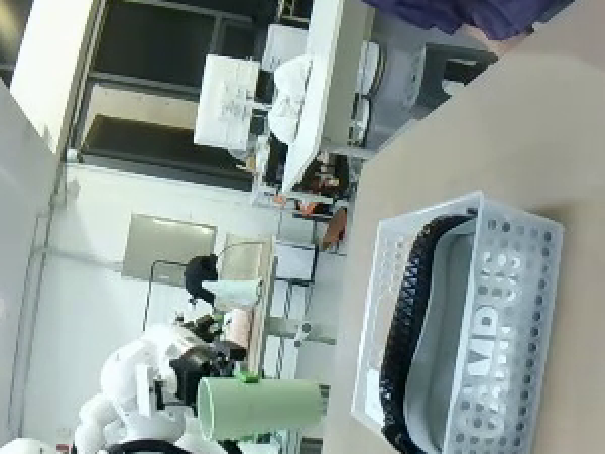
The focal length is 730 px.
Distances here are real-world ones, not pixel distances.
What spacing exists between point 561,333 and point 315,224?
3.886 metres

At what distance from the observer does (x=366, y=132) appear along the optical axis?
3.401 m

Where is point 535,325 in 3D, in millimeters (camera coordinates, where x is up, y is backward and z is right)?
(-73, -529, 175)

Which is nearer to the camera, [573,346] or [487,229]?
[573,346]

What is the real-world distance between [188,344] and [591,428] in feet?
2.431

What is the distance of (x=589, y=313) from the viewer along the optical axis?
47.2 cm

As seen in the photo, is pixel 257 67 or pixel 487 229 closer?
pixel 487 229

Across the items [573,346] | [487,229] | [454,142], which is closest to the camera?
[573,346]

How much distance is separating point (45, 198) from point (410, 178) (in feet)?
13.741

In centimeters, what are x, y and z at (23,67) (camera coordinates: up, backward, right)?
(107.7, -452.8, -183.5)

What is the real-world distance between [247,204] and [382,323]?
4.154 m

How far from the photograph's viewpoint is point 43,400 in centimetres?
474.7

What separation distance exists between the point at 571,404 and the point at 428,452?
0.116m

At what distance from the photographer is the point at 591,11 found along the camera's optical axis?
1.751 ft

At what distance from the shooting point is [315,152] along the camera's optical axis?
1816mm

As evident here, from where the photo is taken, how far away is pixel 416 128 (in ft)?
3.243

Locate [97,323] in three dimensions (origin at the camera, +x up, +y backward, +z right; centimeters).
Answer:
(-63.4, -480.9, -139.4)

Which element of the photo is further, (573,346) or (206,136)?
(206,136)

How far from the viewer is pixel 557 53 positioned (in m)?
0.586

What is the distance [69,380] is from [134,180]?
4.678ft

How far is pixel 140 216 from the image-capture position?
4.841 meters

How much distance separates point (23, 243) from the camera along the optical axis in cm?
439.1

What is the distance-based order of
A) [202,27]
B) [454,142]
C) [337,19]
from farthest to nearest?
[202,27], [337,19], [454,142]
